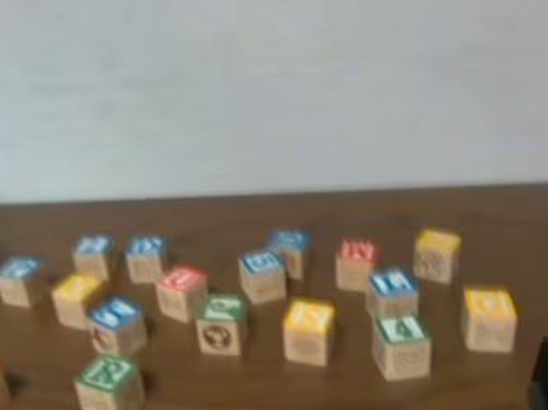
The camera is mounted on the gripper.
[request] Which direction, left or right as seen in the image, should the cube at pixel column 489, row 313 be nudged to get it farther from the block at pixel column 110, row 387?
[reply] Right
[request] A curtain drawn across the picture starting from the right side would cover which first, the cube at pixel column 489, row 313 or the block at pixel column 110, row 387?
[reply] The cube
